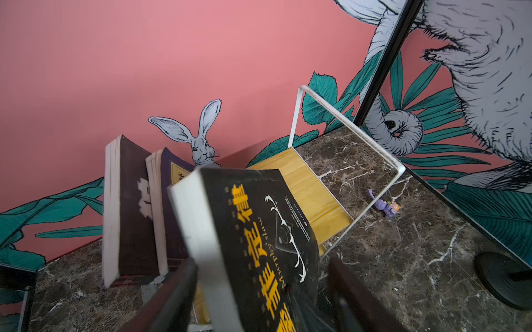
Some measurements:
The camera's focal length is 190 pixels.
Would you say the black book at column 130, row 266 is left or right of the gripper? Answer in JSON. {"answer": "left"}
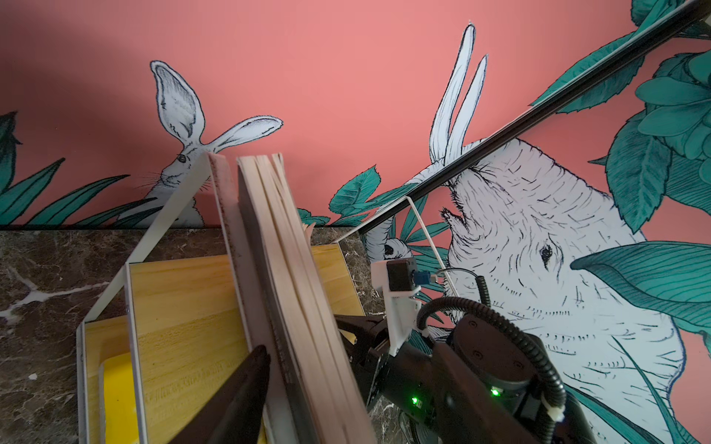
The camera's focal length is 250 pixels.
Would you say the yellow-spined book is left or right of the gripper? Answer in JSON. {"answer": "left"}
